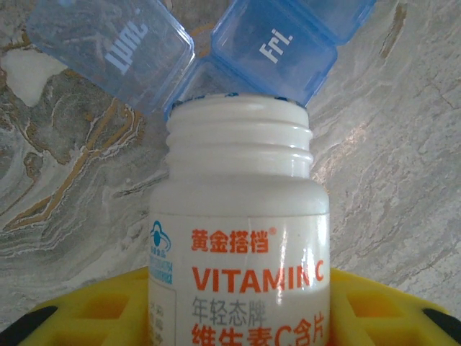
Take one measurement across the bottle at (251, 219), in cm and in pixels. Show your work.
Real size: about 4.2 cm
Edges: (150, 219), (328, 219)
Size in the image = 328 - 150 = 178 px
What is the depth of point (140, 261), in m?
0.12
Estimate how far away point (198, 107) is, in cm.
6.2
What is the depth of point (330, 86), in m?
0.12
